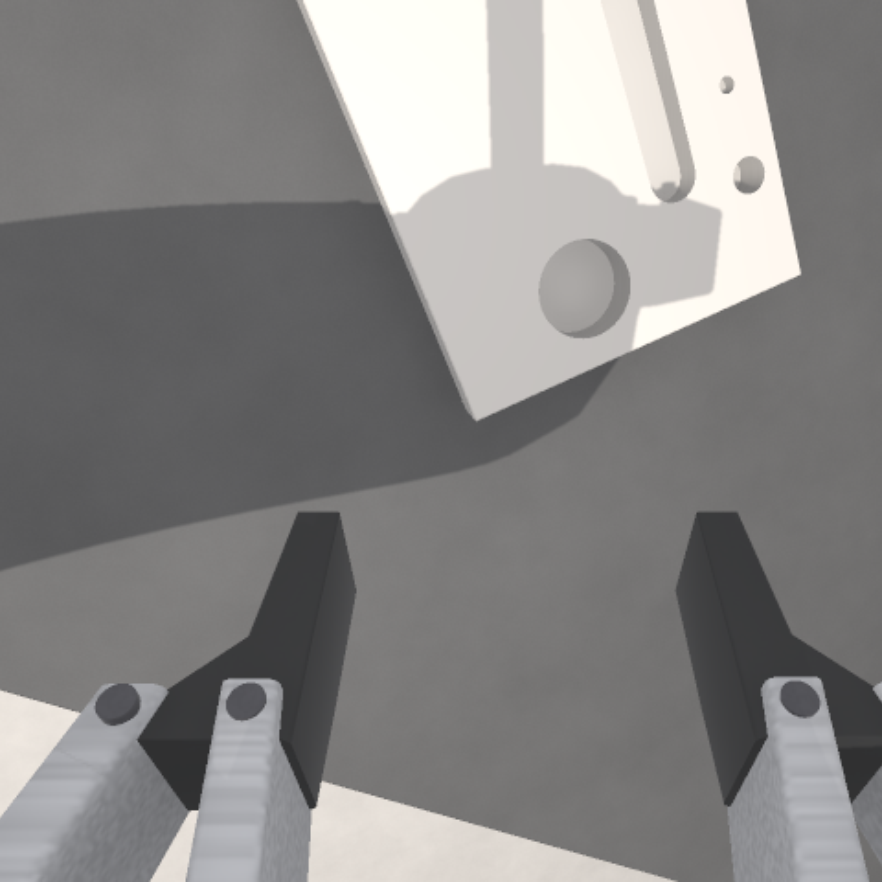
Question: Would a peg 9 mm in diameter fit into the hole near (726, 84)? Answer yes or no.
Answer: no

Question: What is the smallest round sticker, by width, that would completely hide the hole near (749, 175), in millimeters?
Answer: 13

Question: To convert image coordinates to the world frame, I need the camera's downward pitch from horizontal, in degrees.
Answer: 70

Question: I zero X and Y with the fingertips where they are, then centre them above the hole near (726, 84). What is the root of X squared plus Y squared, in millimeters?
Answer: 147

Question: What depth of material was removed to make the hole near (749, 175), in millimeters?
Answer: 15

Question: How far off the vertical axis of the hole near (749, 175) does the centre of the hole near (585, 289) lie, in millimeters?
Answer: 72

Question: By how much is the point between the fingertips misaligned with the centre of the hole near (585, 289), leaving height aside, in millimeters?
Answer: 70

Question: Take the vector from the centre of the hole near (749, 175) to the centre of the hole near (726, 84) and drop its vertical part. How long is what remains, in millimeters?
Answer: 31

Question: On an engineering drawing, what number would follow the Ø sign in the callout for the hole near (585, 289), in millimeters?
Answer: 34

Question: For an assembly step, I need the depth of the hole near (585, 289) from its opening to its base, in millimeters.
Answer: 15

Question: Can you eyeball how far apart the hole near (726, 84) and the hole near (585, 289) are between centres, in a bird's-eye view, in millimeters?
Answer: 83

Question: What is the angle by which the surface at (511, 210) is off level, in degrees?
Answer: 0

